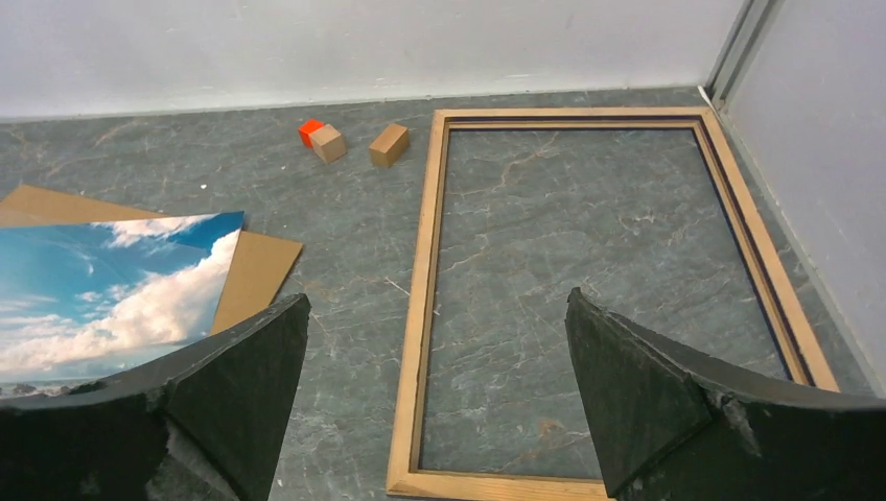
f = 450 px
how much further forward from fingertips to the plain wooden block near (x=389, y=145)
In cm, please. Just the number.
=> 35.2
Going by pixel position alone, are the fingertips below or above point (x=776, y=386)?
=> above
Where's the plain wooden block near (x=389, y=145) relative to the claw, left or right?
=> left
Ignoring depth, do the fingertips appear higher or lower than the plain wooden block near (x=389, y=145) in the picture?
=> lower
